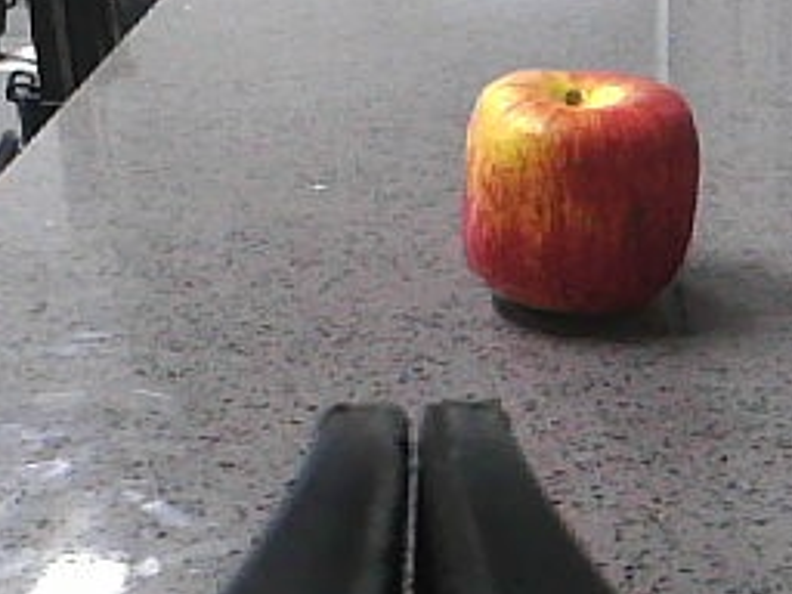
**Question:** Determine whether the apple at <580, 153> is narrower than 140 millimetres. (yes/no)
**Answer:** yes

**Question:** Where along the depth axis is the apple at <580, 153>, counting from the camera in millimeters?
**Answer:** approx. 415 millimetres

